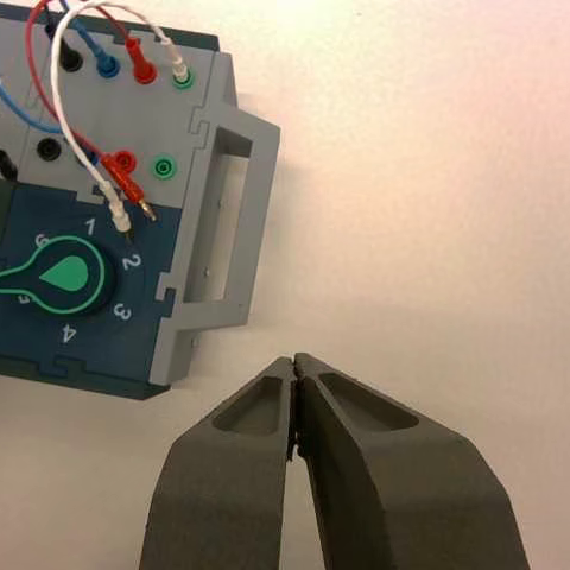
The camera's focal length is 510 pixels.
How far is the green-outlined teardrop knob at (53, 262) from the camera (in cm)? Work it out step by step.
True size: about 3.9 cm
Opposite edges: (41, 307), (62, 235)
Apparent size = sqrt((62 - 41)^2 + (307 - 235)^2) = 75 px
Distance = focal length * true size / apparent size = 510 * 3.9 / 75 = 26.5 cm
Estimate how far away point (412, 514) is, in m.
0.07
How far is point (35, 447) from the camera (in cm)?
35.8
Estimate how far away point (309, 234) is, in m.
0.37
